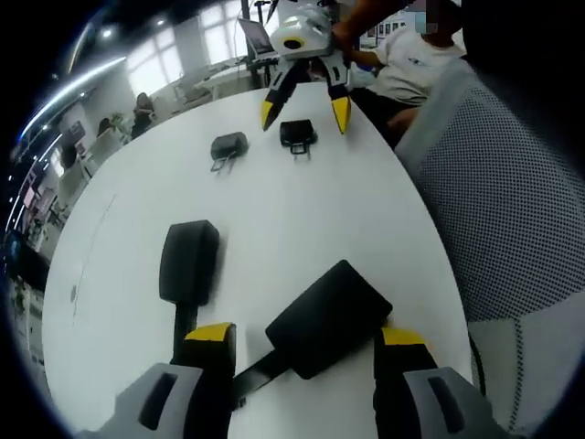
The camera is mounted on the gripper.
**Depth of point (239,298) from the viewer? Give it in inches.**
It's 5.8 inches away.

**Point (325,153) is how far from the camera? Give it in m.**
0.244 metres from the camera.

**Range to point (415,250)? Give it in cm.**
The depth is 15.9 centimetres.

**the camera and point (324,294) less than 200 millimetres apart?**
yes

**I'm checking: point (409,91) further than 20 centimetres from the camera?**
yes

